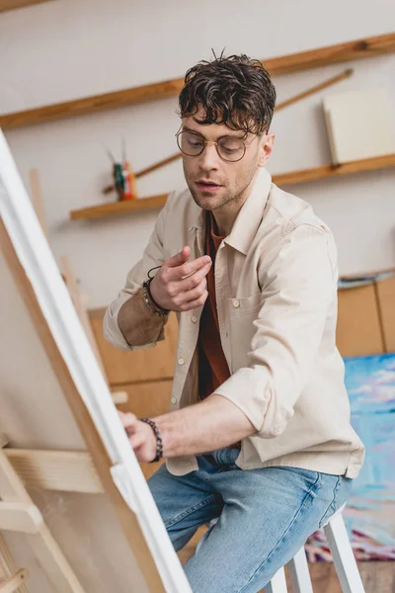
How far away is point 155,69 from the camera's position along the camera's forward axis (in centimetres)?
362

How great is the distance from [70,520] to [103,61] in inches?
118

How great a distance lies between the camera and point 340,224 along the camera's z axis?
3547 mm

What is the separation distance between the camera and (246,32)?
347 cm

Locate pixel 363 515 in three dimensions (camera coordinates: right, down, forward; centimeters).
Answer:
(49, 64, 224)

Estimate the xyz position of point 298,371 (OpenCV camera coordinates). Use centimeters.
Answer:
(17, 12, 125)

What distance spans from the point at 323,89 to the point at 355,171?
42 centimetres

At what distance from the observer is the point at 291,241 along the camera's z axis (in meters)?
1.42

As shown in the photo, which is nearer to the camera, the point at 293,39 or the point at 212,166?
the point at 212,166

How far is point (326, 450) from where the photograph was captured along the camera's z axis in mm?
1457

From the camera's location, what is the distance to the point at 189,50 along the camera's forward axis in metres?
3.56

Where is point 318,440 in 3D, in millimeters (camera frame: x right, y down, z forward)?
(227, 269, 1427)

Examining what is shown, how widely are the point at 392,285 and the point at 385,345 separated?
269mm

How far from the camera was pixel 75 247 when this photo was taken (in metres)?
3.87

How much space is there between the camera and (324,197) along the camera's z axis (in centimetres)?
355

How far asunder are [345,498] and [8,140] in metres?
2.88

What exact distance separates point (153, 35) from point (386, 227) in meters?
1.41

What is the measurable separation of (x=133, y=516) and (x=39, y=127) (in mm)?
3180

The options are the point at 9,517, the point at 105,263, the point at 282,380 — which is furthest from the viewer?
the point at 105,263

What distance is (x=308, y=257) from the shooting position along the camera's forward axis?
1389 millimetres

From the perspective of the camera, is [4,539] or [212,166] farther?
[212,166]

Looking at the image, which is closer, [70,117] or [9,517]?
[9,517]

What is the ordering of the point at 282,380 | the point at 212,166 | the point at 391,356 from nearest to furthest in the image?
the point at 282,380 → the point at 212,166 → the point at 391,356
